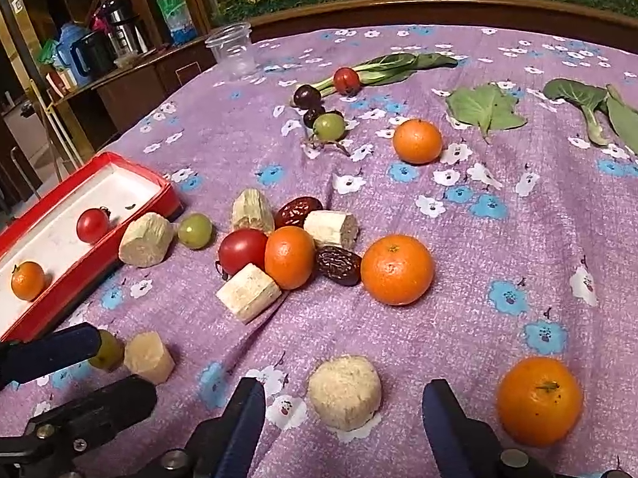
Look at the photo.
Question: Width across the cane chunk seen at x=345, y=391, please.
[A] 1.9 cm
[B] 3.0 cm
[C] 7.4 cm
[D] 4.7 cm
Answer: B

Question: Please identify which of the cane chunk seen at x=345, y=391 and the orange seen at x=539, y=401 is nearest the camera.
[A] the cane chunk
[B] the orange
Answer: B

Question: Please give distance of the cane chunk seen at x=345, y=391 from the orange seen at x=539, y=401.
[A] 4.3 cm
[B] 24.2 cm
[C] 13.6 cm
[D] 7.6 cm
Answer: D

